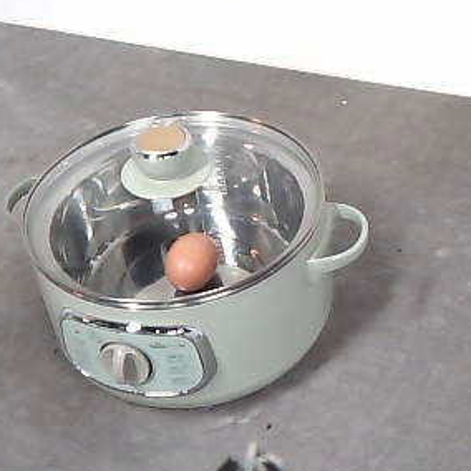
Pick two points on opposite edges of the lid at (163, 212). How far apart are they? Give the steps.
Real size ≈ 23.3 cm
Edges: (28, 242), (318, 178)
Size in pixels = sqrt((318 - 28)^2 + (242 - 178)^2) = 297 px
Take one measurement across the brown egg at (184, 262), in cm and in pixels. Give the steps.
Real size ≈ 4.2 cm
Edges: (166, 262), (216, 262)
Size in pixels = 216 - 166 = 50 px
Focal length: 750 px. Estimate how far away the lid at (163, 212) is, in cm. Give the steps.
Depth = focal length * real size / size in pixels = 750 * 23.3 / 297 = 58.8 cm
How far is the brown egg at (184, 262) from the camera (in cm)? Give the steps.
Depth = focal length * real size / size in pixels = 750 * 4.2 / 50 = 63.0 cm
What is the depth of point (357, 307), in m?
0.678
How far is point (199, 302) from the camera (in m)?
0.516
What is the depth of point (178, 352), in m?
0.536
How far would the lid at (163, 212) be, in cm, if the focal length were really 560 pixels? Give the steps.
Depth = focal length * real size / size in pixels = 560 * 23.3 / 297 = 43.9 cm
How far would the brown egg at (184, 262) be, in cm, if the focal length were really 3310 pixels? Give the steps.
Depth = focal length * real size / size in pixels = 3310 * 4.2 / 50 = 278.0 cm
